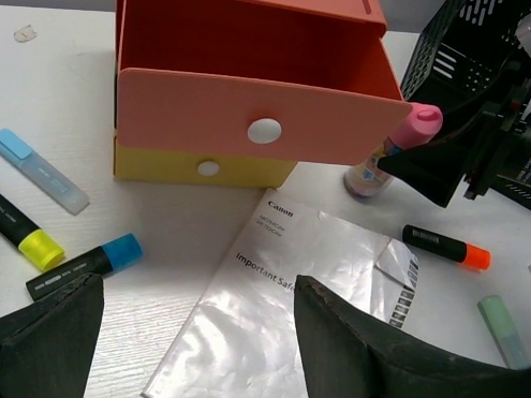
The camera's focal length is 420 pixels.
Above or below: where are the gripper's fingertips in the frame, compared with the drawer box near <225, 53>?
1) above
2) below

2)

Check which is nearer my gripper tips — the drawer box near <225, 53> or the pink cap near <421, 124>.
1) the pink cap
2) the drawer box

2)

